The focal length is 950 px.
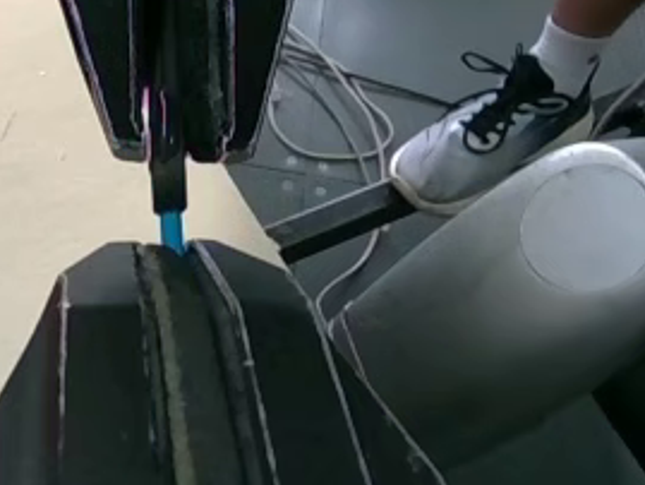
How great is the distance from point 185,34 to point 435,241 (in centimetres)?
36.8

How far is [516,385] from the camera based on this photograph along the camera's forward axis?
0.433m

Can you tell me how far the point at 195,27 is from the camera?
0.307 feet

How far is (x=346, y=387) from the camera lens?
6.9 cm

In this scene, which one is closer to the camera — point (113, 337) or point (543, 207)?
point (113, 337)

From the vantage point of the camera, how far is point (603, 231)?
399 millimetres

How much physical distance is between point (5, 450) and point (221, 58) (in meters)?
0.045

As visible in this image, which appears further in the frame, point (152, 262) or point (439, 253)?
point (439, 253)

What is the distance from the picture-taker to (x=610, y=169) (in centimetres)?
40.5

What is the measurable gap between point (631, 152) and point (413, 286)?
11.1 centimetres

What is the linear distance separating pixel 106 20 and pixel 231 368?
41 millimetres

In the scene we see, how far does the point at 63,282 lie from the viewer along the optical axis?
76 millimetres

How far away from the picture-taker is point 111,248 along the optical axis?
8.1 centimetres

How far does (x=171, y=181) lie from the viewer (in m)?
0.097

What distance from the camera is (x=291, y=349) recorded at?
7.0cm

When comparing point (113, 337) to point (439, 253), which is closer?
point (113, 337)

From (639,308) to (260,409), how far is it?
1.162ft

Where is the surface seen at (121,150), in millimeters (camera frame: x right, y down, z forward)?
(-21, -10, 97)

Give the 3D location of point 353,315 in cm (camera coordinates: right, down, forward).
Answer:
(1.4, 3.8, 49.8)

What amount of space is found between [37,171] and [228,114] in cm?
22.6

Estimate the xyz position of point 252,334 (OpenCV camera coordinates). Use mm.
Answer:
(-5, 7, 70)
